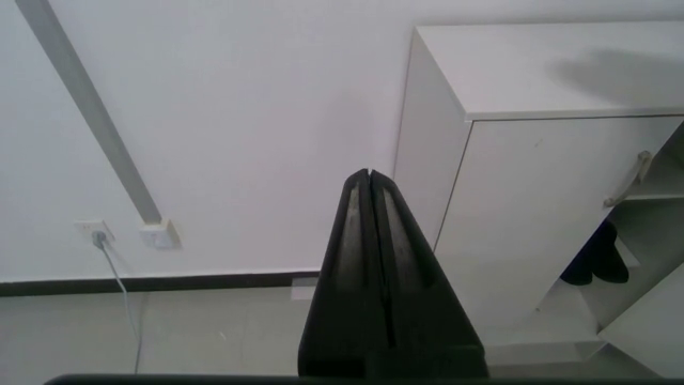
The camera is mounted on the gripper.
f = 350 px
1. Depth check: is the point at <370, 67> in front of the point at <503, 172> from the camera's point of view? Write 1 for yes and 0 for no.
0
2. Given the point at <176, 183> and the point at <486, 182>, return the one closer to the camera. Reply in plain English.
Depth-wise, of the point at <176, 183> and the point at <486, 182>, the nearer is the point at <486, 182>.
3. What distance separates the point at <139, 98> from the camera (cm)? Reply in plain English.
From the look of it, the point at <139, 98> is 62.4 cm from the camera.
